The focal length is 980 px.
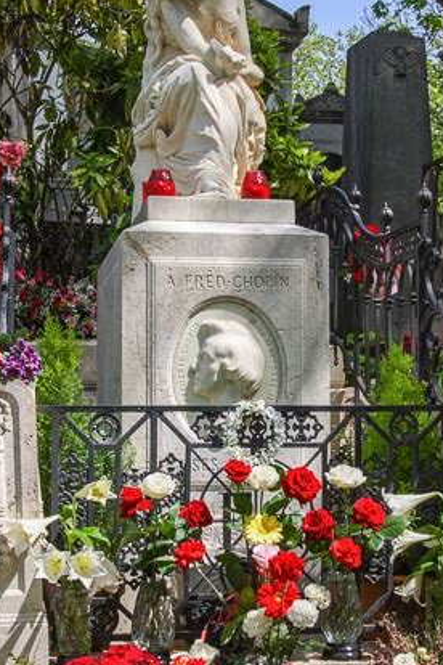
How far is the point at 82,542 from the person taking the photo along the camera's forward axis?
3.84 metres

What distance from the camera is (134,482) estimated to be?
14.1ft

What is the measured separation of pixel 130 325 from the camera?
512 centimetres

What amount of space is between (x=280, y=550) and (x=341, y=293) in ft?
17.8

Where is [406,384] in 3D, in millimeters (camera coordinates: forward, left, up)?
(6008, -1142, -321)

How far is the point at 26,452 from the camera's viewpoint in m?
3.78

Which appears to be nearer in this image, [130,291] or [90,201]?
[130,291]

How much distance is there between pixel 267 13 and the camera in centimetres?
2138

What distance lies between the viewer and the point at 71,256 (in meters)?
11.8

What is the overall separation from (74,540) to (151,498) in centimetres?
36

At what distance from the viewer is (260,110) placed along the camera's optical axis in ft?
21.3

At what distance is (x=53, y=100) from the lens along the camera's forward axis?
39.1ft

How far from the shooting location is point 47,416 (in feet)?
20.9

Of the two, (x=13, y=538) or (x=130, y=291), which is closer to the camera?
(x=13, y=538)

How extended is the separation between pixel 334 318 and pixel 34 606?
18.4 feet

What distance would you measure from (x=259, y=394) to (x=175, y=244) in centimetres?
91

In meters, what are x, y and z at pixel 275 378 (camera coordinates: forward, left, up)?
(5.29, -0.29, -0.25)

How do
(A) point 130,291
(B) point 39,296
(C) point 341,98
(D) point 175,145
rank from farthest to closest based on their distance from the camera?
(C) point 341,98
(B) point 39,296
(D) point 175,145
(A) point 130,291

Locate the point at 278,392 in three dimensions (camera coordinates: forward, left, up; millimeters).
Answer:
(5265, -307, -324)

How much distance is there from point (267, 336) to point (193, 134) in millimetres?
1497

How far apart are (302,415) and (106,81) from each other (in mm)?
8467

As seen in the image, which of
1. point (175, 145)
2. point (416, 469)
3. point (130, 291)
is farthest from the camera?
point (175, 145)

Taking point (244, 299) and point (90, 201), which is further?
point (90, 201)
